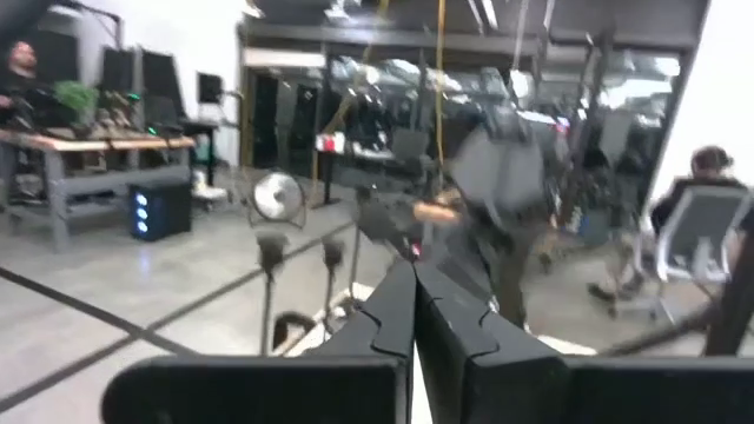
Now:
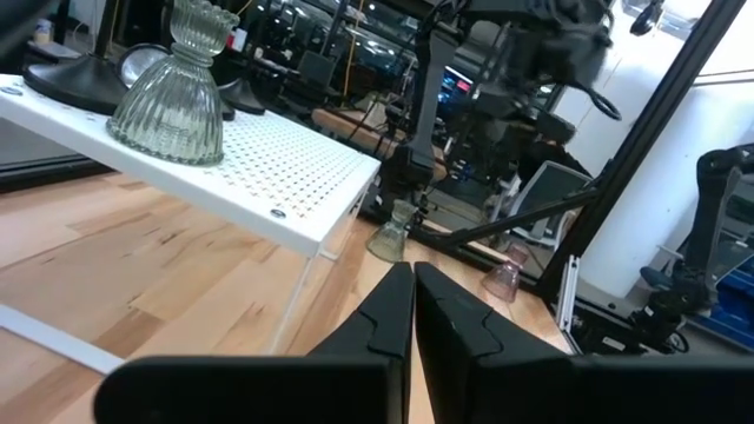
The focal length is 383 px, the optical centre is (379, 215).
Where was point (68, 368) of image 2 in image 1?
out of view
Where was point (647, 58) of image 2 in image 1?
out of view
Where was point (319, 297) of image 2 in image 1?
out of view
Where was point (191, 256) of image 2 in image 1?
out of view
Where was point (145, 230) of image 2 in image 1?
out of view
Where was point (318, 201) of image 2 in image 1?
out of view
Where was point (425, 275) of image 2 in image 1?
on the gripper
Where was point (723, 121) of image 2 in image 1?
out of view
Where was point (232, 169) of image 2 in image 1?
out of view
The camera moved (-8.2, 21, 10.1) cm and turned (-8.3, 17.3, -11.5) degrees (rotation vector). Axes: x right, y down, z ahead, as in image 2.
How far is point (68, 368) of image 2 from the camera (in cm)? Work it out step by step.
Match in image 1: out of view, so can't triangulate
Depth by eye ≈ 26.2 cm
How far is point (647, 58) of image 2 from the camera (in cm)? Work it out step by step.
Match in image 1: out of view, so can't triangulate
Depth by eye ≈ 316.5 cm
